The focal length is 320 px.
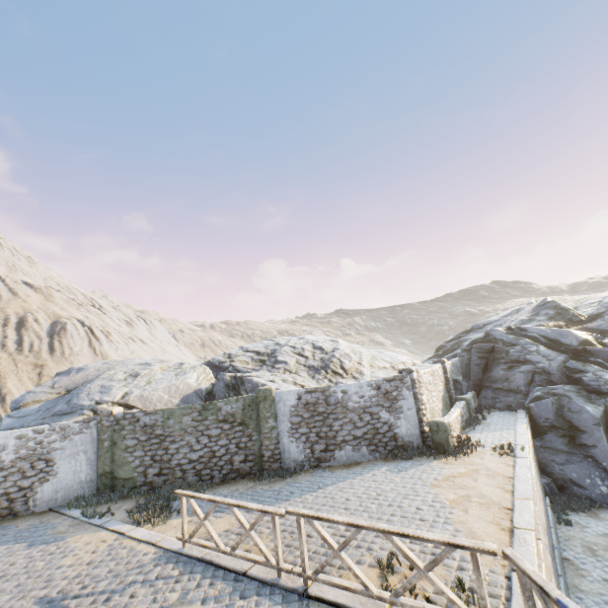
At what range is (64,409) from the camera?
14.1 meters

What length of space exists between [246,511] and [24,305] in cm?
4773

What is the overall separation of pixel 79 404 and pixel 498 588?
15919mm

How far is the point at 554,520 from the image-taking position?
12.3 metres

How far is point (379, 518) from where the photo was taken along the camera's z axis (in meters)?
7.69

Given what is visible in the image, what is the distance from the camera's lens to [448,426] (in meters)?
11.9

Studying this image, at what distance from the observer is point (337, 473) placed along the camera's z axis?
11239 mm

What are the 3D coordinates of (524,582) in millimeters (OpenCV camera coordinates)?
(2629, 3331, 3779)

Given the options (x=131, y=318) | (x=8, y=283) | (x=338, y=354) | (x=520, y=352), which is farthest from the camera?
(x=131, y=318)

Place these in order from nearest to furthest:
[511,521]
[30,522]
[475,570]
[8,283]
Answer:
1. [475,570]
2. [511,521]
3. [30,522]
4. [8,283]

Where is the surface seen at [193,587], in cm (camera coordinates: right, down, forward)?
(-211, 544, 605)

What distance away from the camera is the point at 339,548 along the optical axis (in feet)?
17.5

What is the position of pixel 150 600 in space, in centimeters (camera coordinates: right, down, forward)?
(-284, 550, 585)

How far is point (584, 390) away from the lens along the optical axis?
1551 centimetres

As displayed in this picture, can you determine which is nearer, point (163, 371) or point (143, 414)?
point (143, 414)

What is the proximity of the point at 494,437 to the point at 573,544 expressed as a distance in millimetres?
3772

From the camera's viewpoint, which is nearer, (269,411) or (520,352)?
(269,411)

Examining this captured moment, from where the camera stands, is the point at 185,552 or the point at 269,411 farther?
the point at 269,411

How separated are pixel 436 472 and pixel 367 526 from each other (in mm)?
6273

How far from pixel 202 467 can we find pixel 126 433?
326 centimetres

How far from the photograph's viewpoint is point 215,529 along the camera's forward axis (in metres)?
8.24

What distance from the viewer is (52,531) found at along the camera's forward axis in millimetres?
9500

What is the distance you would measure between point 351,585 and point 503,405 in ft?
54.0
